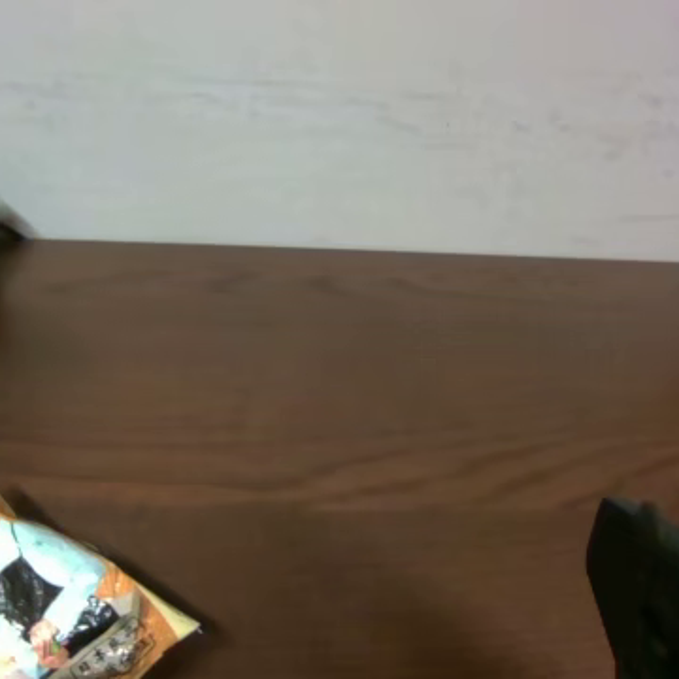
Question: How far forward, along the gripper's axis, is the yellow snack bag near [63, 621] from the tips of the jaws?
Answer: 8.0 cm ahead.

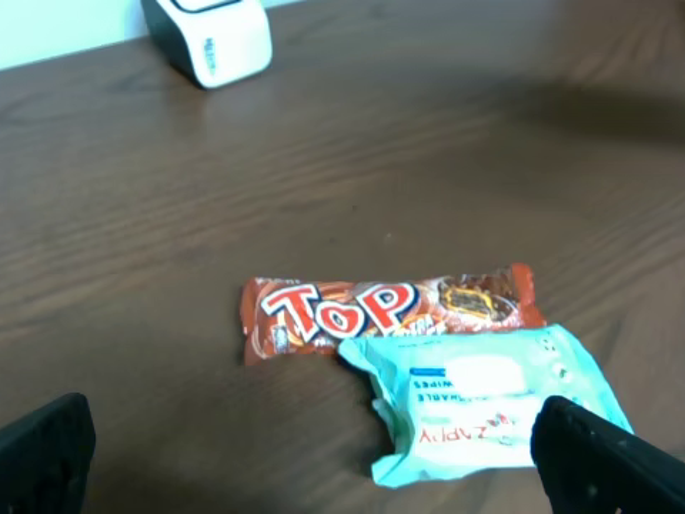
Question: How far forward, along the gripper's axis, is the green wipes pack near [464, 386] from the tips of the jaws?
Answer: 9.2 cm ahead.

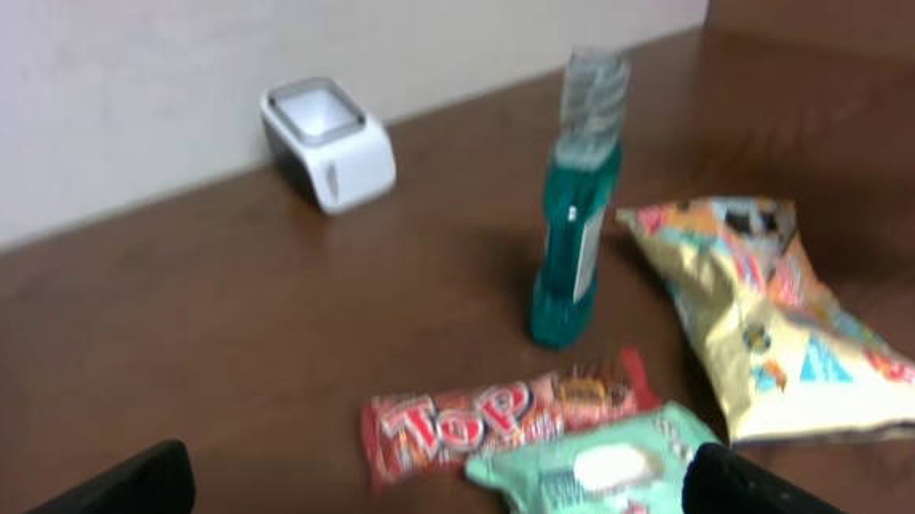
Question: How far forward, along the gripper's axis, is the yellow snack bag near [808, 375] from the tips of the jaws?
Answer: 14.6 cm ahead.

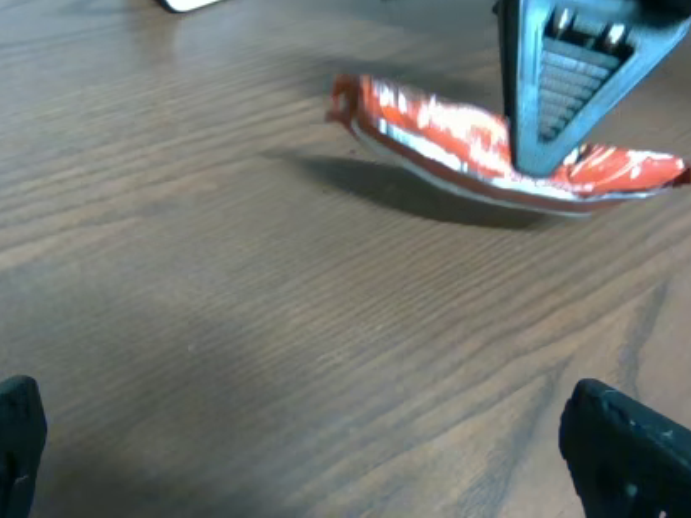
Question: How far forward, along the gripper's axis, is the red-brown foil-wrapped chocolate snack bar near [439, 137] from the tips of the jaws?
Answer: 15.0 cm ahead.

